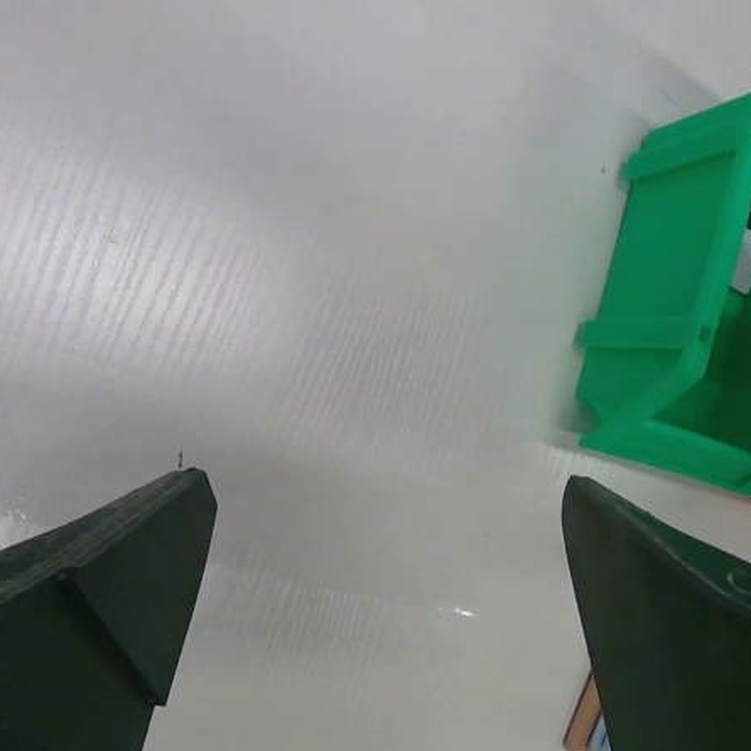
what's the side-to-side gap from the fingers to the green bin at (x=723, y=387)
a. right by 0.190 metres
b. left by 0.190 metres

a

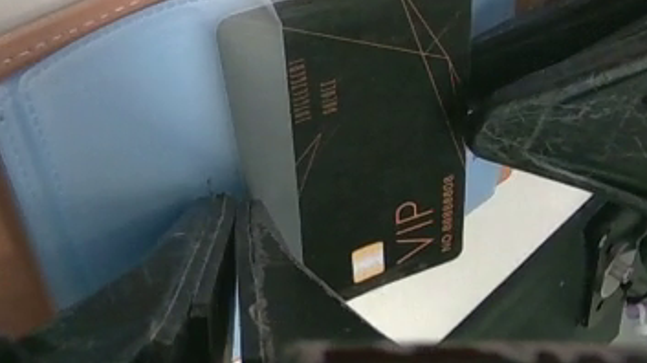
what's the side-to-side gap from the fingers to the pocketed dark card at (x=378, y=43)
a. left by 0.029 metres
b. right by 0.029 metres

b

